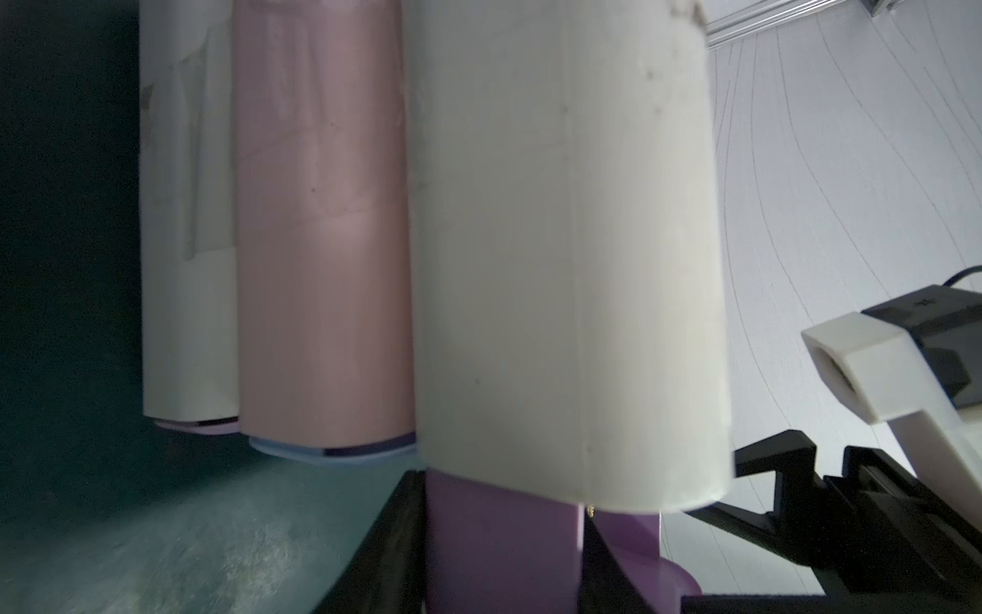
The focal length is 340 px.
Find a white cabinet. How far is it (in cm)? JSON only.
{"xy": [558, 267], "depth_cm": 5.8}
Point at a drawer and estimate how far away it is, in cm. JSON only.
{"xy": [479, 525], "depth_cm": 6.7}
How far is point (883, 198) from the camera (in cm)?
52.1
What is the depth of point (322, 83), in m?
0.081
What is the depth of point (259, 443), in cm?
9.3
